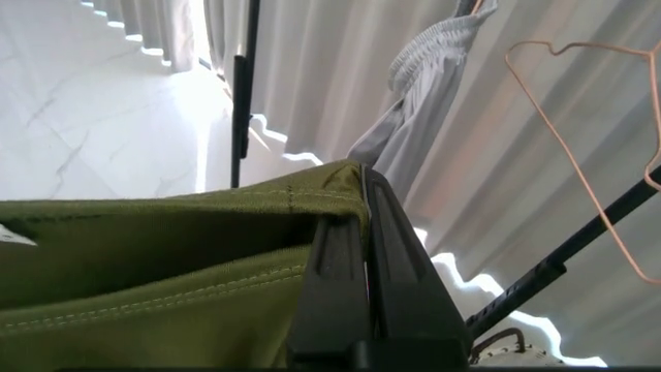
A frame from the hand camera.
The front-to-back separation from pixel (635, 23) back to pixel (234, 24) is 0.84 meters.
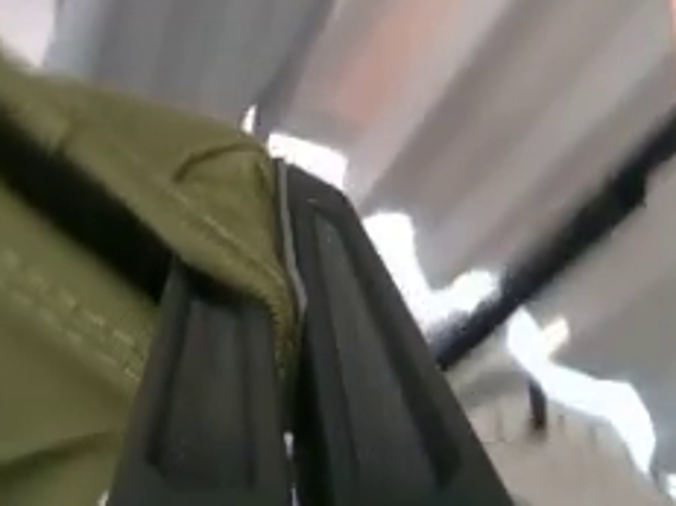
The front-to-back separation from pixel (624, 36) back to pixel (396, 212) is 0.31 meters.
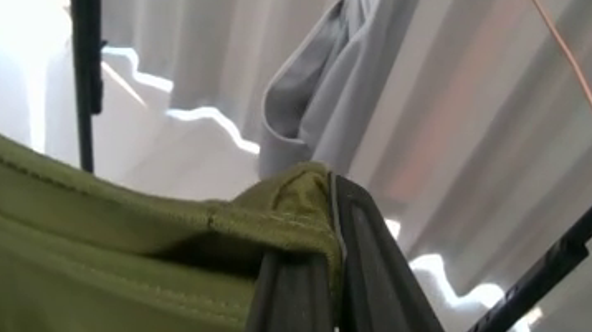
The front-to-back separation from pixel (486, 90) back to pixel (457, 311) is 0.23 meters.
